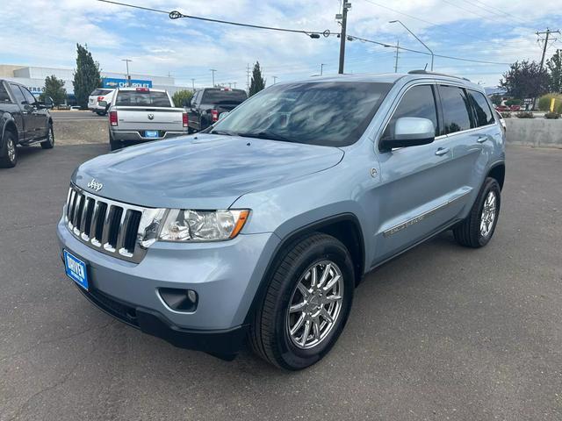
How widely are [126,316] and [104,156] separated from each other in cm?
125

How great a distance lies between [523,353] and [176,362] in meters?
2.24

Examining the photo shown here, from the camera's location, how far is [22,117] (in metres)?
9.73

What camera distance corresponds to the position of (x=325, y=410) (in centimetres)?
230

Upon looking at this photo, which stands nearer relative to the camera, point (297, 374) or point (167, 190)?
point (167, 190)

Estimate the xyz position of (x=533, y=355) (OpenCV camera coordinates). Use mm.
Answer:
(1647, 948, 2824)

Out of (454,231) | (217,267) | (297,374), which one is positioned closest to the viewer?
(217,267)

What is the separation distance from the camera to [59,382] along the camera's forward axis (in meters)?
2.48

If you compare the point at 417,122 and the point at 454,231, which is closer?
the point at 417,122

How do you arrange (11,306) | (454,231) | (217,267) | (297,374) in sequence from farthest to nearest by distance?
(454,231) > (11,306) > (297,374) > (217,267)

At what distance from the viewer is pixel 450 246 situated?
4.93m

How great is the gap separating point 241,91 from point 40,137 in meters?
6.49

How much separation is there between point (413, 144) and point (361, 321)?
1.34 meters

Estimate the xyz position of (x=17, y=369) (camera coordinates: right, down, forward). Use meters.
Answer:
(-1.58, 0.95, 2.59)

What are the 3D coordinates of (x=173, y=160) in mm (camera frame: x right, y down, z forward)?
(-672, -310, 2703)

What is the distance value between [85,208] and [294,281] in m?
1.30

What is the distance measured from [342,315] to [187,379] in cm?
103

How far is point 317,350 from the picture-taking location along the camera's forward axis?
2.66 metres

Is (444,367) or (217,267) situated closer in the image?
(217,267)

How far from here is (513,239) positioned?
17.2 ft

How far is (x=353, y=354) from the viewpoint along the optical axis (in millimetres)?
2809

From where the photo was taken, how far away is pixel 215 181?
2.28m

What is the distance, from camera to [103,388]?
2436 millimetres
